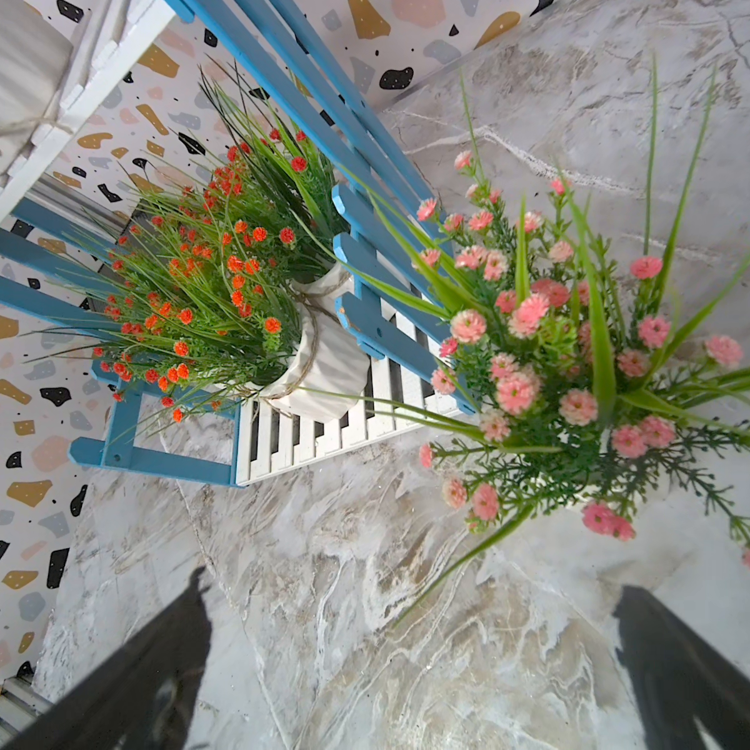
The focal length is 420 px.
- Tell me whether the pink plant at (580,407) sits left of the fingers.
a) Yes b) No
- b
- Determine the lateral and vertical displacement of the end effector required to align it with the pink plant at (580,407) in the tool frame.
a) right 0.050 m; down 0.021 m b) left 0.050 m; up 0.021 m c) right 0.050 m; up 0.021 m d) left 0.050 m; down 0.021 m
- c
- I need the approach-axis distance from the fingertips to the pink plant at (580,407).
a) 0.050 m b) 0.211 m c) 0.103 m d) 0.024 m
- a
